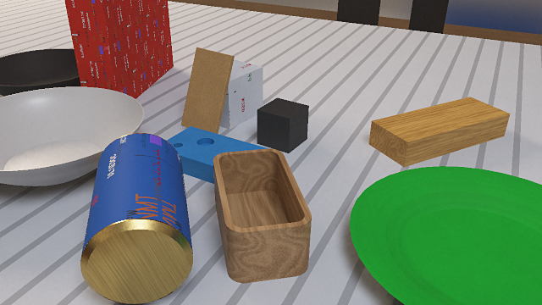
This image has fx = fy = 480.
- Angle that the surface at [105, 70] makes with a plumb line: 0°
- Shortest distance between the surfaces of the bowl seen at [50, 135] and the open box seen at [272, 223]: 83mm
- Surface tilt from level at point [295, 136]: 90°
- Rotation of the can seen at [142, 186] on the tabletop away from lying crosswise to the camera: 77°
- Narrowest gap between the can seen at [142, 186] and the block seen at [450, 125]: 205mm
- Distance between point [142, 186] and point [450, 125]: 320mm
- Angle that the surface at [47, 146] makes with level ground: 1°
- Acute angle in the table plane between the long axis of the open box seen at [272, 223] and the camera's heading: 12°
